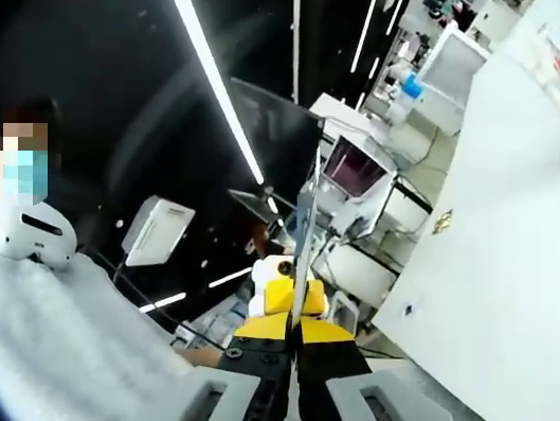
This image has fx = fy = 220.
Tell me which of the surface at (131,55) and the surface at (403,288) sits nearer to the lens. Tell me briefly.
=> Closer: the surface at (403,288)
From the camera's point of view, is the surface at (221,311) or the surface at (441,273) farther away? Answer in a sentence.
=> The farther one is the surface at (221,311).
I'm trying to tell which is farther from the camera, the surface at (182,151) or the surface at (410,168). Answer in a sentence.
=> The surface at (410,168) sits farther back.
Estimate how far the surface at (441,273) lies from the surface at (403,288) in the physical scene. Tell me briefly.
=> Best guess: 0.13 m.
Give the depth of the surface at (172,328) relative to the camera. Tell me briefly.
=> Maybe 4.22 m.
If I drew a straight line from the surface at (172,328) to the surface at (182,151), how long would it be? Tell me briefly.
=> Around 4.04 m.
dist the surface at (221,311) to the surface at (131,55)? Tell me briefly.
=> 5.43 m or so.
